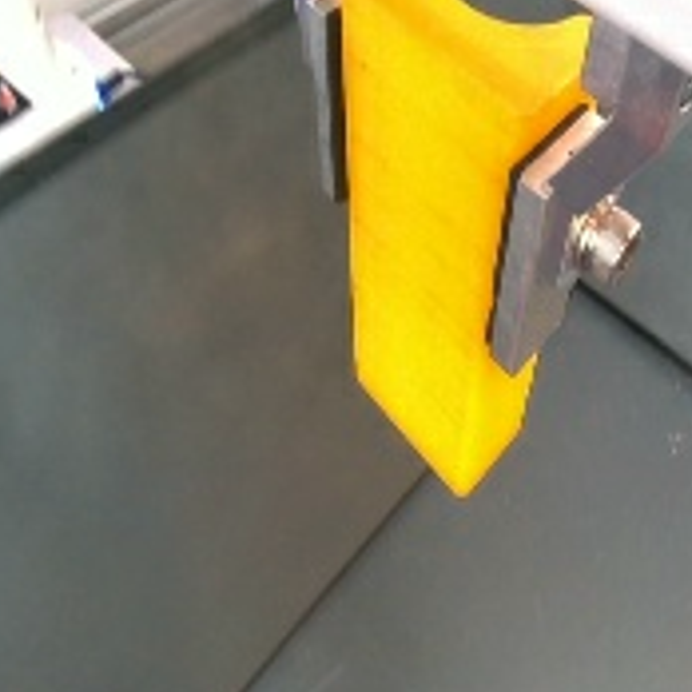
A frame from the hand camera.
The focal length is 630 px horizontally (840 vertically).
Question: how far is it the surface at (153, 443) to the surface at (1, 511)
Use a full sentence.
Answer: Measured point to point, the surface at (153, 443) and the surface at (1, 511) are 7 centimetres apart.

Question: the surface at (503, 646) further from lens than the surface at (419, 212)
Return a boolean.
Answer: true

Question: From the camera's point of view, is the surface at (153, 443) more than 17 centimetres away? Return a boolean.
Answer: true

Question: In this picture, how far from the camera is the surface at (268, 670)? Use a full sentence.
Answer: The surface at (268, 670) has a depth from the camera of 34 centimetres.

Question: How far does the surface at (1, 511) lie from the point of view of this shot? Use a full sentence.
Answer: From the lens, the surface at (1, 511) is about 28 centimetres away.

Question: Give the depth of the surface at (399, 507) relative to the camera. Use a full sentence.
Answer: Seen from the camera, the surface at (399, 507) lies at a depth of 38 centimetres.

